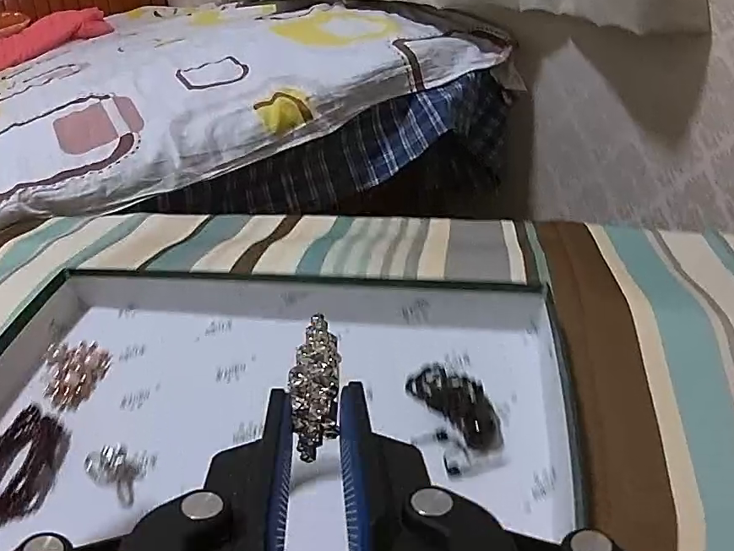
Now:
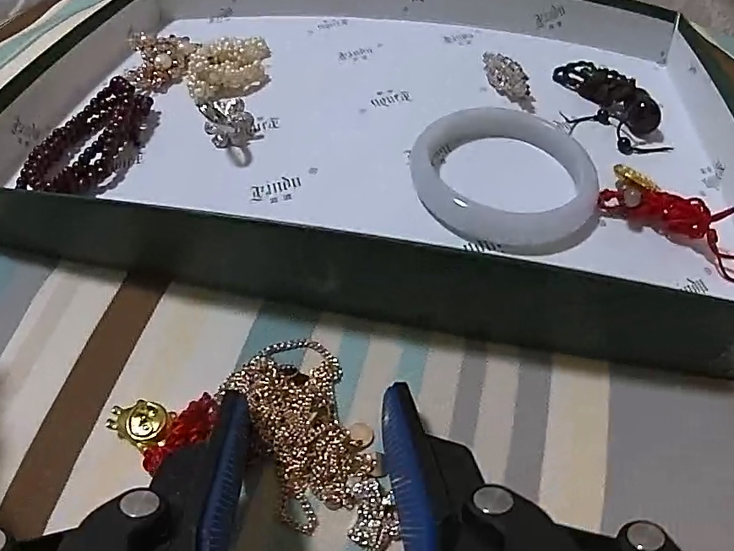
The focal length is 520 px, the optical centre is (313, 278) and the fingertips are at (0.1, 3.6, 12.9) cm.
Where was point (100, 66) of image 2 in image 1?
[27, 366]
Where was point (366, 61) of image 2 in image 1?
[238, 381]
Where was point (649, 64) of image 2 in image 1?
[520, 336]
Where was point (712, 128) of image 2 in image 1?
[556, 428]
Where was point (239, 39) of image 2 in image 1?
[137, 349]
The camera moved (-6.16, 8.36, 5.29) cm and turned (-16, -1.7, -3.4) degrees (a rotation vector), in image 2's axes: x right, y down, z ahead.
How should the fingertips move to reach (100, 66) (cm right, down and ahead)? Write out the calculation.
In image 1: (27, 366)
Lens distortion: too large to triangulate
Depth by eye: about 26.9 cm
Right of the camera: about -12.6 cm
Down from the camera: about -12.5 cm
Offset = (right, down, depth) - fingertips = (-12.6, -12.5, 26.9) - (0.1, 3.6, 12.9) = (-12.7, -16.1, 14.0) cm
Between the fingers? no
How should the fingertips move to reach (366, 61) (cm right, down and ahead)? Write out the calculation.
In image 1: (238, 381)
Lens distortion: too large to triangulate
Depth by eye: about 24.4 cm
Right of the camera: about 2.6 cm
Down from the camera: about -10.9 cm
Offset = (right, down, depth) - fingertips = (2.6, -10.9, 24.4) - (0.1, 3.6, 12.9) = (2.5, -14.5, 11.5) cm
Between the fingers? no
